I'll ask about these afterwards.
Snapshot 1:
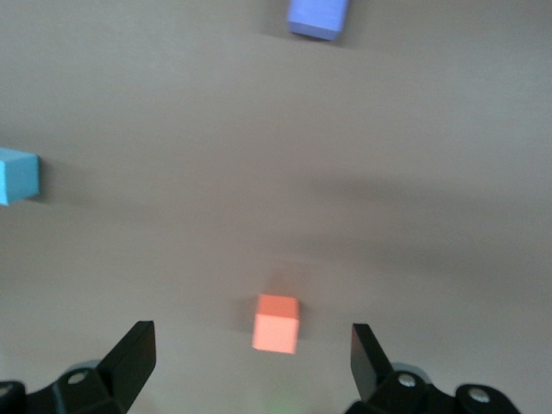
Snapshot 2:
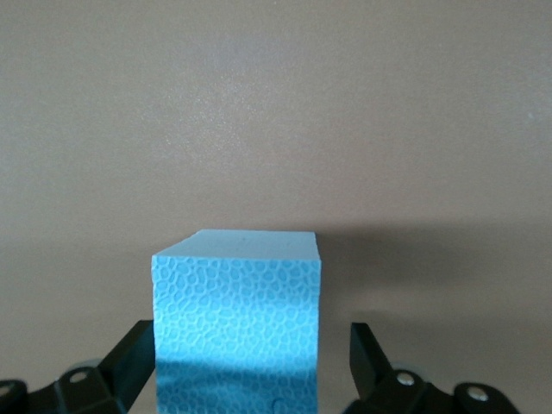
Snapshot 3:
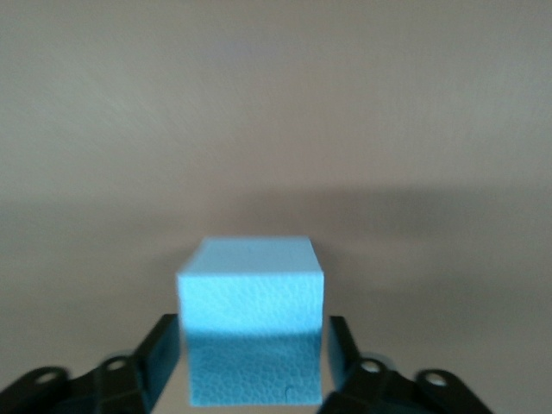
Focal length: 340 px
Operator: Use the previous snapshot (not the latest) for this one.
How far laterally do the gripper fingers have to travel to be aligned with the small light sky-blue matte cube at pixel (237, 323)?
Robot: 0.3 cm to the left.
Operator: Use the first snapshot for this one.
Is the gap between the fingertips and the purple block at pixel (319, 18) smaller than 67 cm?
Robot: Yes.
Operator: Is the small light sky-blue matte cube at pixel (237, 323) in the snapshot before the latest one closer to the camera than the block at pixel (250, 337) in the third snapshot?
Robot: Yes.
